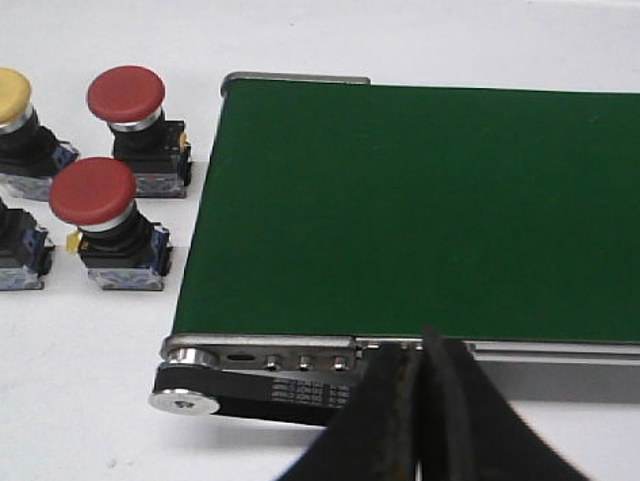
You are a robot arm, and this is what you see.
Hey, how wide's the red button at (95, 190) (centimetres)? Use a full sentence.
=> In reality, the red button at (95, 190) is 3.7 cm wide.
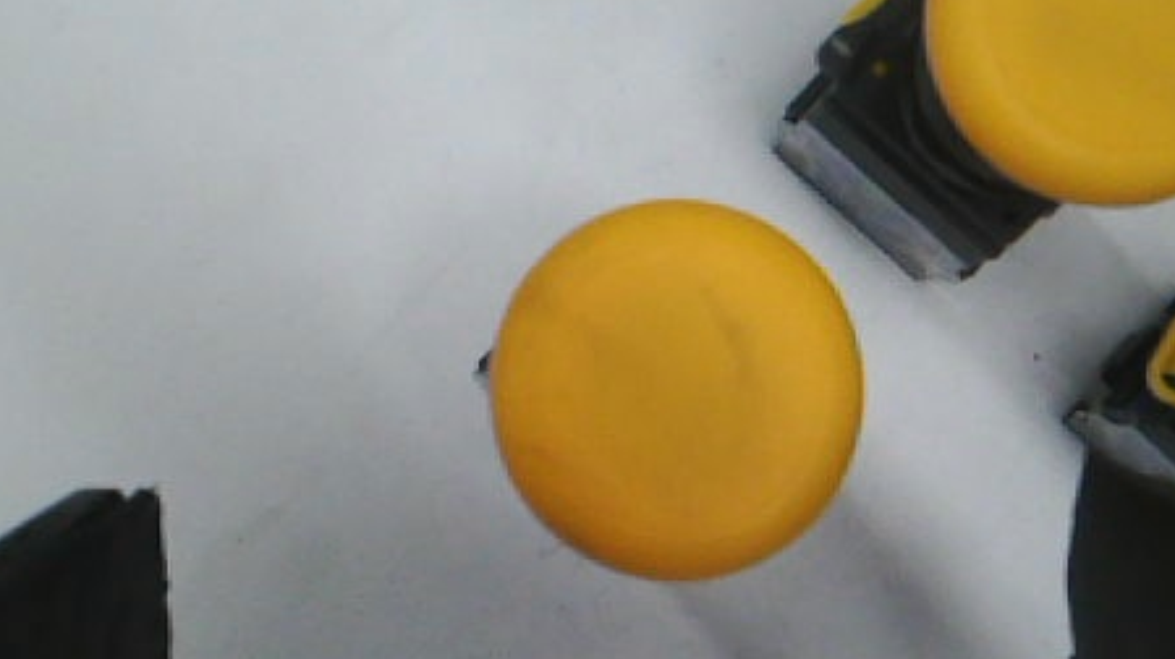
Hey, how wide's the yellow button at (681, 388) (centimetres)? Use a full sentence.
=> In reality, the yellow button at (681, 388) is 3.8 cm wide.
